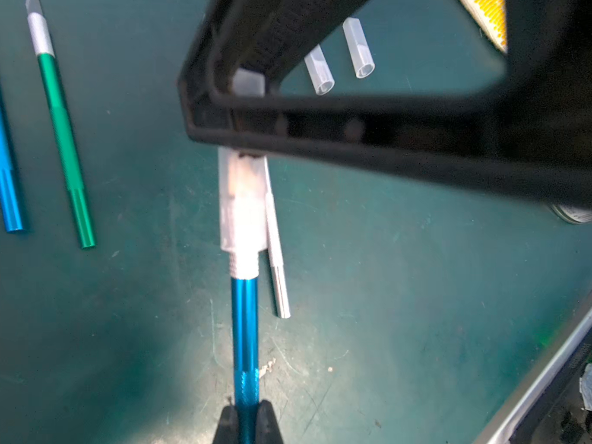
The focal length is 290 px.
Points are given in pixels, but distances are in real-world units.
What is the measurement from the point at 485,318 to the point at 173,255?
9.01 inches

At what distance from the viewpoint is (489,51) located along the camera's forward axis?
29.9 cm

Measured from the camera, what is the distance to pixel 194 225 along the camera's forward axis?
0.493 ft

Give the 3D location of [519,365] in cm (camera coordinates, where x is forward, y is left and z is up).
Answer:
(24.8, -16.5, -10.2)

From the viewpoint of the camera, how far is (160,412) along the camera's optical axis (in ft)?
0.415

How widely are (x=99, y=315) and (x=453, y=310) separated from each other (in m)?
0.227

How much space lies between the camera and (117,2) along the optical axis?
0.498 ft

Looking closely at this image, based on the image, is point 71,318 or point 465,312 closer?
point 71,318

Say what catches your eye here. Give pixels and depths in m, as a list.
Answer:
- blue knife [245, 335]: 0.082 m

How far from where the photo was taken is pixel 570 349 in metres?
0.275

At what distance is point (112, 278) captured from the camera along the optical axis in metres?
0.127

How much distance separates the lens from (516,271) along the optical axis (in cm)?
26.4

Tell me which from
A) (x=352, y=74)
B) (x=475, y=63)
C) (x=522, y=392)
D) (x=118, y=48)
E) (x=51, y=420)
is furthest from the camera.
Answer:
(x=475, y=63)

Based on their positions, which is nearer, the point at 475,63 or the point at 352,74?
the point at 352,74

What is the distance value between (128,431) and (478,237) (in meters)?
0.263

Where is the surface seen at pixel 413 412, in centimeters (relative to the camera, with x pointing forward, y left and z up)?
(19.5, -7.2, -11.4)

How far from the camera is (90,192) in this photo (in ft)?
0.423

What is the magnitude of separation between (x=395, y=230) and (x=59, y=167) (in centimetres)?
20.4
